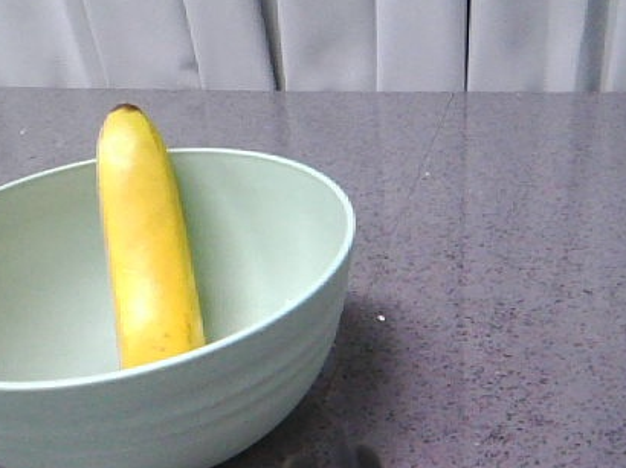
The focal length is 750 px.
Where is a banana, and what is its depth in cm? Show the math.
Position in the image: (145, 235)
Endpoints: (104, 239), (185, 227)
Size in the image = √((185 − 104)² + (239 − 227)²) = 82 px
Real size ≈ 3.9 cm
Depth = focal length × real size / size in the image = 750 × 3.9 / 82 = 35.7 cm
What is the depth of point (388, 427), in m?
0.344
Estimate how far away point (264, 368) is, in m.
0.263
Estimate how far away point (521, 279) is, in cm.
44.2
